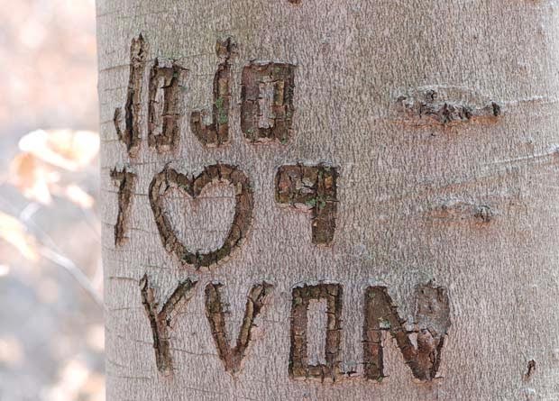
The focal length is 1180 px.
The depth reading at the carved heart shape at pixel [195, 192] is 0.951 metres.
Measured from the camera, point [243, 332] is 0.931 metres away.
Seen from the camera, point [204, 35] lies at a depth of 0.951 metres.
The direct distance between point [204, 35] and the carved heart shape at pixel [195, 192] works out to 0.127 metres.
